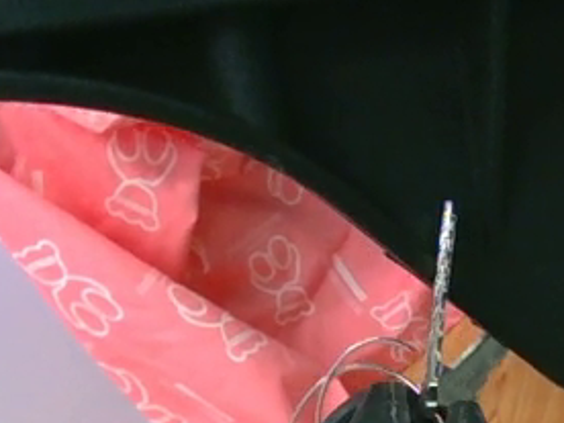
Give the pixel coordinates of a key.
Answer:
(444, 285)

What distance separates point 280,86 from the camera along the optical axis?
0.132m

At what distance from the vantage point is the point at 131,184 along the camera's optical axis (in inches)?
21.55

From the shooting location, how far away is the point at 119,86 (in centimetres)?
12.4

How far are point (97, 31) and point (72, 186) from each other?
0.432m

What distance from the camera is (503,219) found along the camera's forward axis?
0.145 metres

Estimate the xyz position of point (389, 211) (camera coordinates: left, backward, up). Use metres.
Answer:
(-0.018, -0.142, 0.000)

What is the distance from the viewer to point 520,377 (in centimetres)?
56.4

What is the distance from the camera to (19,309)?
77.0 cm

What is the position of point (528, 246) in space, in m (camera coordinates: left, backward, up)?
(-0.042, -0.148, -0.006)

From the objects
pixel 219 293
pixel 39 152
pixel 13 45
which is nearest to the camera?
pixel 13 45

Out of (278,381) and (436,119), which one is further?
(278,381)

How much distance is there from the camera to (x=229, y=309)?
24.14 inches

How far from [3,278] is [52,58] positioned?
0.678 meters

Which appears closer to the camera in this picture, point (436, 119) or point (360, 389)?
point (436, 119)

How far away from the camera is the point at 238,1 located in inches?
4.71

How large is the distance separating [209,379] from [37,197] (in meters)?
0.141

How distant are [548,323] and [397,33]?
0.059 meters
